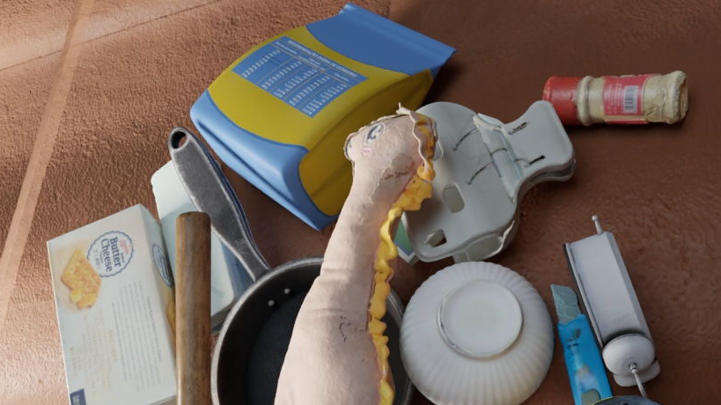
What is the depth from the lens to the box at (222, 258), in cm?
79.6
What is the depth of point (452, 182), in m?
0.682
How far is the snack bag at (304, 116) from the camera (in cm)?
75.7
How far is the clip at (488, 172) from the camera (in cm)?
65.0
